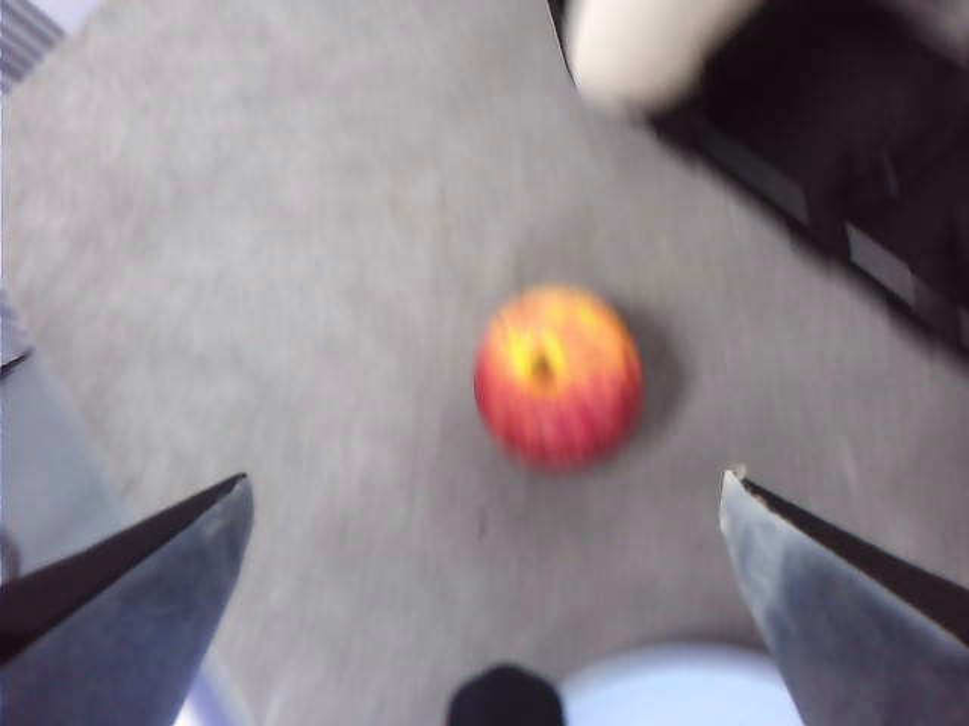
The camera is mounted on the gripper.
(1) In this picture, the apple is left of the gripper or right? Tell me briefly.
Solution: right
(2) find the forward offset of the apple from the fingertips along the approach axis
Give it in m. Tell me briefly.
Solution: About 0.140 metres.
